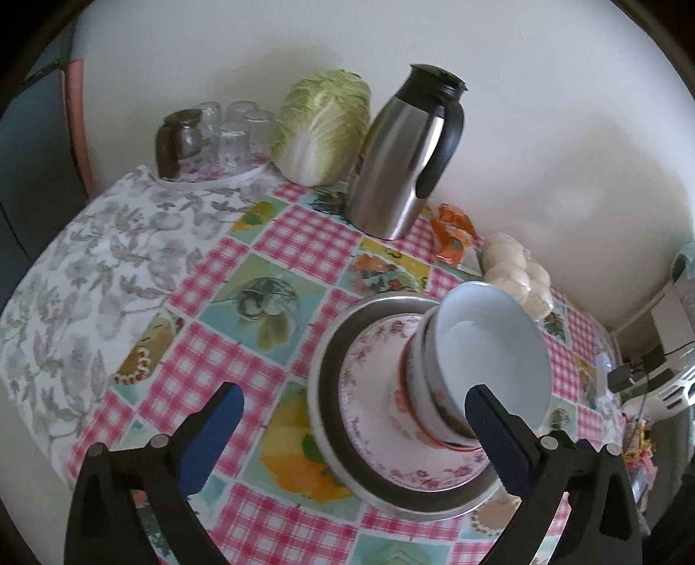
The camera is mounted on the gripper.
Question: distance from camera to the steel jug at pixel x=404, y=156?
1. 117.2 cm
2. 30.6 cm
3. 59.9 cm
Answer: 2

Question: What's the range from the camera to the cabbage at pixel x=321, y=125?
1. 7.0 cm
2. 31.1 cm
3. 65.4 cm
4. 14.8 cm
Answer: 2

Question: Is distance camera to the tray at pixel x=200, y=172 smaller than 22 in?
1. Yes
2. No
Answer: 1

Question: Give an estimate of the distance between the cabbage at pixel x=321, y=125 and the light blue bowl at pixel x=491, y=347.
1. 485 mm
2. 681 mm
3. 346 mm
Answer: 3

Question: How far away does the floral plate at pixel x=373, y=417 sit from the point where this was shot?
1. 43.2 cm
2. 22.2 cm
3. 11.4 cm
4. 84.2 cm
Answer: 2

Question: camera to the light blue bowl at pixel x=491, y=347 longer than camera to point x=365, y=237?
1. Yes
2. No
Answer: 2

